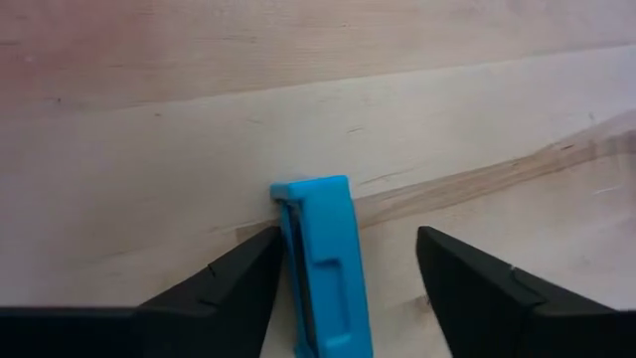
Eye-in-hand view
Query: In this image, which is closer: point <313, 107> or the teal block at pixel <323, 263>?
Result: the teal block at pixel <323, 263>
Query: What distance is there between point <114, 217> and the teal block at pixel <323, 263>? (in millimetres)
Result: 63 millimetres
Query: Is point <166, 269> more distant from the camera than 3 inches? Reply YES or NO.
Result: YES
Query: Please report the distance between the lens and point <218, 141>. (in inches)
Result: 4.1 inches
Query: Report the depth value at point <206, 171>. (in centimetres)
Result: 10.3 centimetres
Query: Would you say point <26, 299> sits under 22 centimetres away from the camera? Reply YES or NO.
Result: YES
